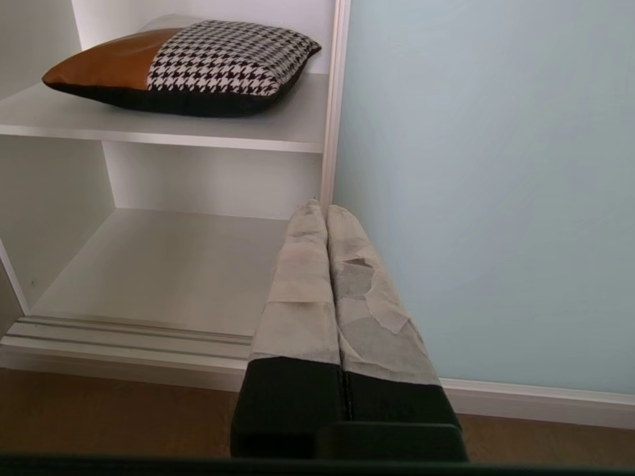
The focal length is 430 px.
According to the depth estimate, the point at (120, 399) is 89.7 cm from the camera.
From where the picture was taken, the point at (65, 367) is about 92.7 cm away.
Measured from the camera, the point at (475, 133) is 60.3 cm away.
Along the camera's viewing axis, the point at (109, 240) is 121.2 cm out.
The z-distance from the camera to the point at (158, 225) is 128.8 cm.
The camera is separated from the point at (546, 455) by 86.2 cm.
